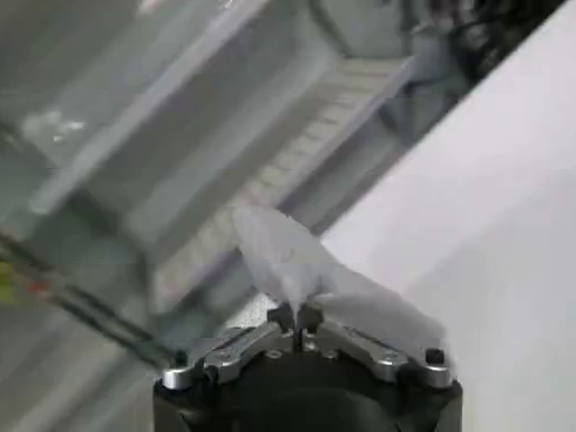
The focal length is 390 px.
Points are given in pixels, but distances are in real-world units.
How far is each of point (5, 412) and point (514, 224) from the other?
4.417ft

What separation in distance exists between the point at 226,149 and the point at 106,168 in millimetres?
377

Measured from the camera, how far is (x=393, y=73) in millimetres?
995

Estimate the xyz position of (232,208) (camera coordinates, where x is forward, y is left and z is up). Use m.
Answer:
(1.063, 0.153, 0.021)

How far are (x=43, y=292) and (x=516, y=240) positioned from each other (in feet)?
2.627

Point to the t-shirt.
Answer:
(299, 276)

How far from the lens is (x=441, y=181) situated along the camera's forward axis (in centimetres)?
54.0

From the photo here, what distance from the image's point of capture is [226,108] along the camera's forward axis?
48.17 inches

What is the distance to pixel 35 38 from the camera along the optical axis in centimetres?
100.4

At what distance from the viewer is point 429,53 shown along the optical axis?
1.325 metres

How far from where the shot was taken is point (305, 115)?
46.06 inches

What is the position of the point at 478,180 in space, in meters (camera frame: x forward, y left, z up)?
(0.501, -0.240, 0.045)

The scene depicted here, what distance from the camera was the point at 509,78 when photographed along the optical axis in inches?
23.57

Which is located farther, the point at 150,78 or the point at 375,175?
the point at 375,175

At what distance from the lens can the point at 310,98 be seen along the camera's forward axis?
1.242 m

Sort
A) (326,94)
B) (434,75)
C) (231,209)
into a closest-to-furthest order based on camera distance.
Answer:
(231,209) → (326,94) → (434,75)

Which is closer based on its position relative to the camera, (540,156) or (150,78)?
(540,156)

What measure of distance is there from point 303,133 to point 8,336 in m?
1.124
